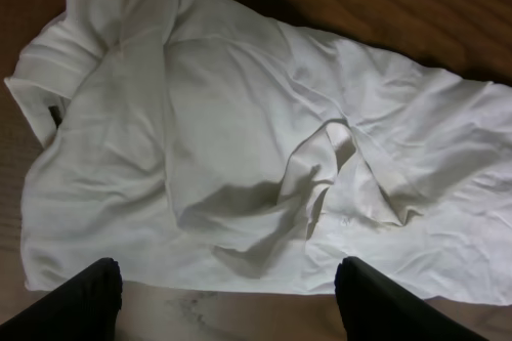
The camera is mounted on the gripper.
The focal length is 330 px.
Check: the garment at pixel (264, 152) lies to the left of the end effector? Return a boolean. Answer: False
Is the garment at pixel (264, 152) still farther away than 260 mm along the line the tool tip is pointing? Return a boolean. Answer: False
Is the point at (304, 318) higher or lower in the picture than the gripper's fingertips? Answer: Lower
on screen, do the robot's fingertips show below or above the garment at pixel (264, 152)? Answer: Below
